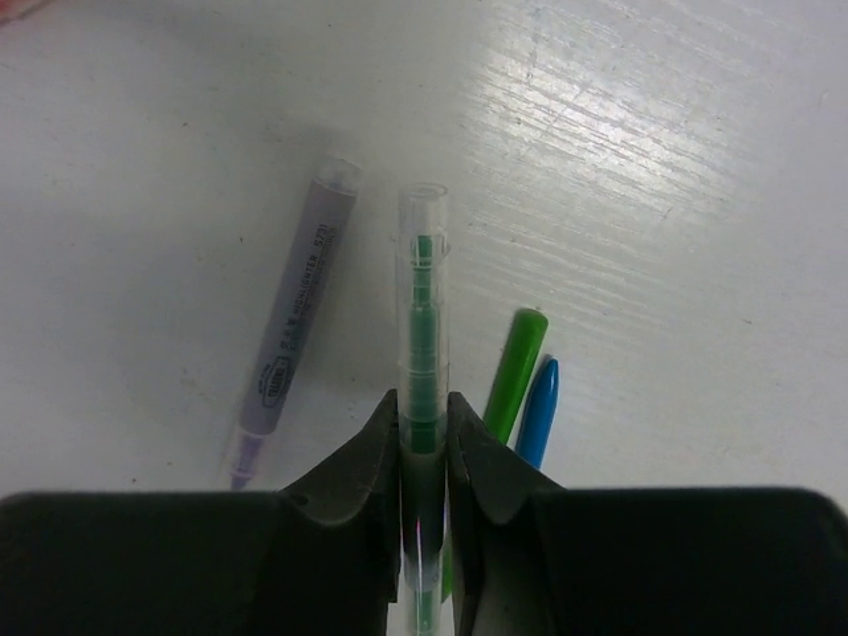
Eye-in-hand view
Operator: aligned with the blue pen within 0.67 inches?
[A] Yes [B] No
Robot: [B]
